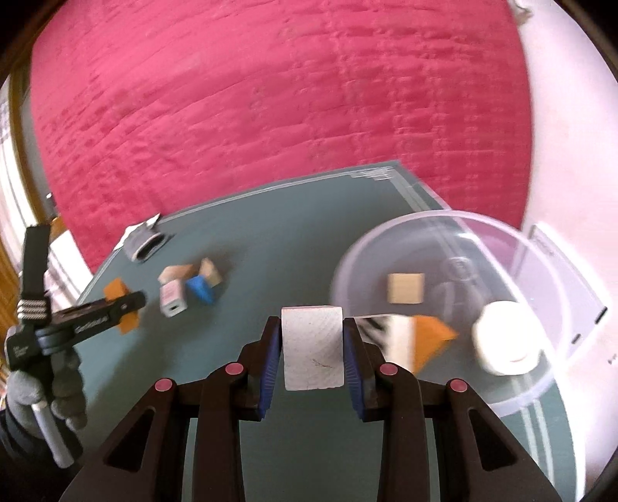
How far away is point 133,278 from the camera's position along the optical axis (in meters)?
0.36

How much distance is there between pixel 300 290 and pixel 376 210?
179 mm

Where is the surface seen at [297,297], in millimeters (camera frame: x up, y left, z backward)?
(-37, 13, -246)

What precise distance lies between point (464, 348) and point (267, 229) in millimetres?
315

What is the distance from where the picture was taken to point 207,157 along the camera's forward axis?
500 mm

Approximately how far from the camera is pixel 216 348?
21.3 centimetres

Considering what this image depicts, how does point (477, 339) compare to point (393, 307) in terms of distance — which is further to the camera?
point (393, 307)

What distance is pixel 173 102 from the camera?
0.40 meters

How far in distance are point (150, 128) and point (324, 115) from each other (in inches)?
17.35

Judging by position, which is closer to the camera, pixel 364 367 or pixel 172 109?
pixel 364 367

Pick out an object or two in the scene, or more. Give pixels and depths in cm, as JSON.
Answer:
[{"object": "orange wedge", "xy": [431, 338], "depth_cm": 14.6}, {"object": "pale wooden cube", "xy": [406, 288], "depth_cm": 20.6}, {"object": "white rectangular wooden block", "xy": [312, 350], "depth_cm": 10.9}]

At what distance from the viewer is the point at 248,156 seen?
506 mm

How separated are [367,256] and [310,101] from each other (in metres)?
0.40

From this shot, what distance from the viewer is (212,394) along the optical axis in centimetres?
6.1

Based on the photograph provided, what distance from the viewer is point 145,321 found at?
26.2 cm

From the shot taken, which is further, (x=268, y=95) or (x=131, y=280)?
(x=268, y=95)

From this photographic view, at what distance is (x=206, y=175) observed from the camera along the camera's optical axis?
0.53m

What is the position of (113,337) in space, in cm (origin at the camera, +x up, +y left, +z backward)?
(-11.1, 28.8, -24.7)
